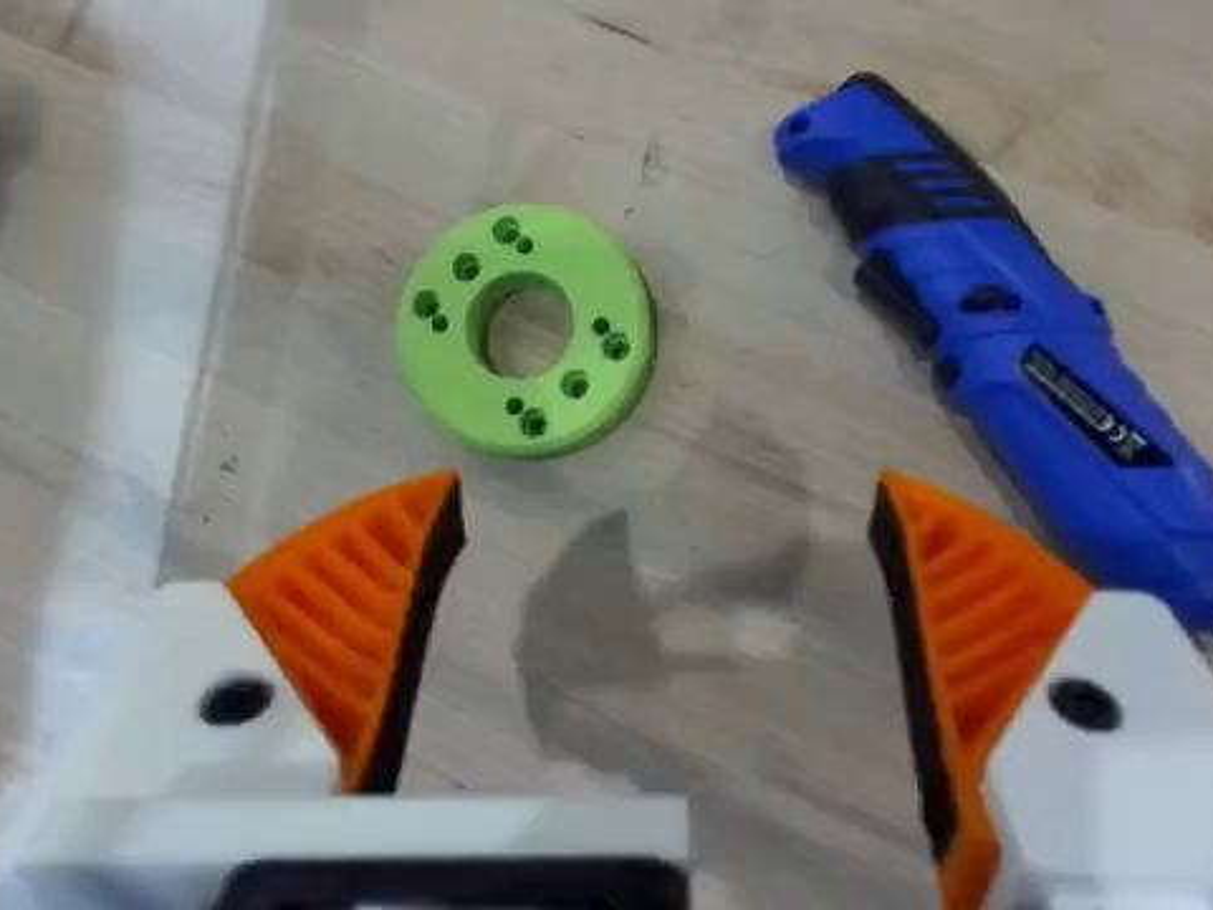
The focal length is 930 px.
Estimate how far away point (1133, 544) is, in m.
0.26
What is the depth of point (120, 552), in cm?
34.8
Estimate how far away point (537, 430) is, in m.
0.32
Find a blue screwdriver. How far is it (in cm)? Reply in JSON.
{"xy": [1029, 380], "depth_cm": 27.4}
